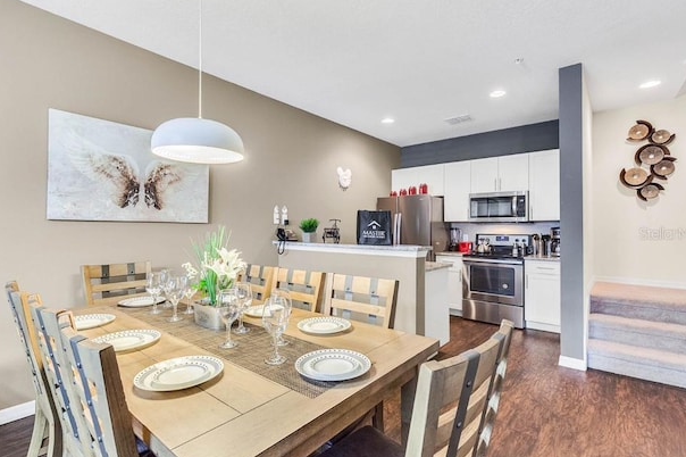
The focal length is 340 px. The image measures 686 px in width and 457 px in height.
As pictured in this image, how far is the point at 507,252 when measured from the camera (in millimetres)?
4937

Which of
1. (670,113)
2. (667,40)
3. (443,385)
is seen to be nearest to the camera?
(443,385)

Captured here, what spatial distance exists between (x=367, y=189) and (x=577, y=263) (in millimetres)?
3043

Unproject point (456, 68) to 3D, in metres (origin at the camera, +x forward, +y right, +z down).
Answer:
(3.17, 1.04, -1.47)

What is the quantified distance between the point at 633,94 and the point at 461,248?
2699 millimetres

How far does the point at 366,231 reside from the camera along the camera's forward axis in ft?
11.3

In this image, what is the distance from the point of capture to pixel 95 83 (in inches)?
103

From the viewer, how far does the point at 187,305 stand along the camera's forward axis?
201 centimetres

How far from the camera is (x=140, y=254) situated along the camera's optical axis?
284cm

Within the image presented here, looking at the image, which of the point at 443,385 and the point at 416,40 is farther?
the point at 416,40

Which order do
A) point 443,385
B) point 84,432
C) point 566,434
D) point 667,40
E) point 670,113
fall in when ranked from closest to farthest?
point 443,385 < point 84,432 < point 566,434 < point 667,40 < point 670,113

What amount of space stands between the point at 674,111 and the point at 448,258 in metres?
3.06

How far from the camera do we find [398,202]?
5.28 m

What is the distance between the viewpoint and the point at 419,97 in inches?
152

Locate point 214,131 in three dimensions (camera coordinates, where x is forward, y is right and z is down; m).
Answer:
(1.75, -0.66, -0.50)

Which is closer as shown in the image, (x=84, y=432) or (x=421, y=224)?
(x=84, y=432)

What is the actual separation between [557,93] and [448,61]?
61.5 inches

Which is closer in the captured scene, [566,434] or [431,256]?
[566,434]

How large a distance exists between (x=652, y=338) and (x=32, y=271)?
5009 millimetres

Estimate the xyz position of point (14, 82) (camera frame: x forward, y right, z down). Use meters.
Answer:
(2.27, -2.18, -0.97)

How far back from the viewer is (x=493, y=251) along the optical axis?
4976 millimetres

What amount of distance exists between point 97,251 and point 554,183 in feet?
16.2

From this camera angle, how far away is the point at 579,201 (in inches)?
118
